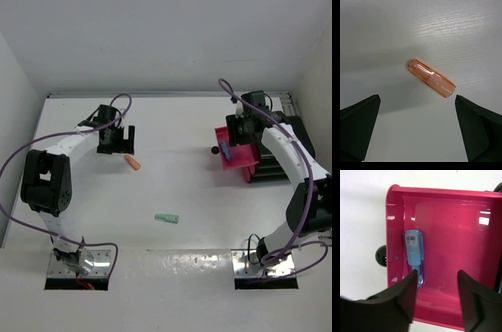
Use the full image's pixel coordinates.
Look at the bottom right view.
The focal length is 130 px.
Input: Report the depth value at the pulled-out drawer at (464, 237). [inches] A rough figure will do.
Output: 7 inches
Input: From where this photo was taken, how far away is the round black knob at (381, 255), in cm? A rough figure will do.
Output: 18 centimeters
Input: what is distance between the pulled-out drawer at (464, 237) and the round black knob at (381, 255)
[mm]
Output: 115 millimeters
